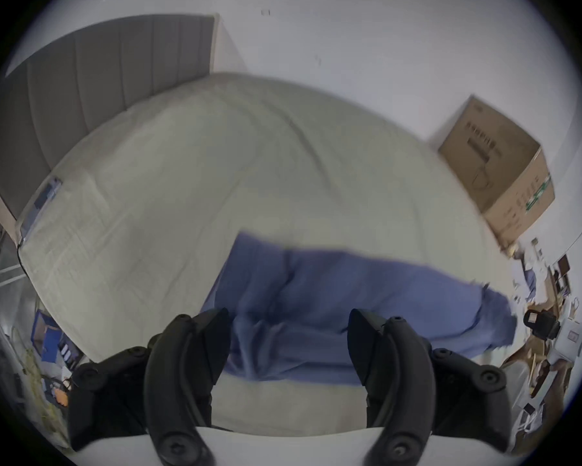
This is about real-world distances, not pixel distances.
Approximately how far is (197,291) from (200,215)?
0.09 m

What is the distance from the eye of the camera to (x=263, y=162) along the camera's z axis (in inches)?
11.03

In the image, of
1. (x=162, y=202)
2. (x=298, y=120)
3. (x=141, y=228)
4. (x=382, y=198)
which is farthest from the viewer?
(x=298, y=120)

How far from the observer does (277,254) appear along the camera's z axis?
0.19m

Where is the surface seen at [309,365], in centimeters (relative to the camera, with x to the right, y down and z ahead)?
(1.8, 12.3, 14.1)

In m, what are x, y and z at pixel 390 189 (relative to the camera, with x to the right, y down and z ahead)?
(0.207, -0.089, 0.341)

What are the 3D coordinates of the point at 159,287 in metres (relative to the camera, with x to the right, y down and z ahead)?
(-0.131, 0.054, 0.147)

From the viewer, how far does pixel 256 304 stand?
0.16m

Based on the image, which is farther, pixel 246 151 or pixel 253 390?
pixel 246 151

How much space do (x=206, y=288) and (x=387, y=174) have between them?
0.42m

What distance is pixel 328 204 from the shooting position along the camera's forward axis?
26.4 centimetres

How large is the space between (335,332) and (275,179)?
0.708ft

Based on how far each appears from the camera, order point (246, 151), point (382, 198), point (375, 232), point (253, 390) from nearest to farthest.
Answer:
point (253, 390) < point (375, 232) < point (246, 151) < point (382, 198)

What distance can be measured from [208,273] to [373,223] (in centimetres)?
24.0

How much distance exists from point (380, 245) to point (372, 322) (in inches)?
7.32

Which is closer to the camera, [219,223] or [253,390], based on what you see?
[253,390]

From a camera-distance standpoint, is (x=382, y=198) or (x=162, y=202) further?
(x=382, y=198)

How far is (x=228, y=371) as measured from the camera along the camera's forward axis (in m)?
0.13

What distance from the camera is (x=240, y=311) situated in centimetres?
15.1

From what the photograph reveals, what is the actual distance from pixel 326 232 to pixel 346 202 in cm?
7.6

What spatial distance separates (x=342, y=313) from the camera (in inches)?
6.92

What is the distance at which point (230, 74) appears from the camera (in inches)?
24.95

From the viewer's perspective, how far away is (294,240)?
0.22 meters
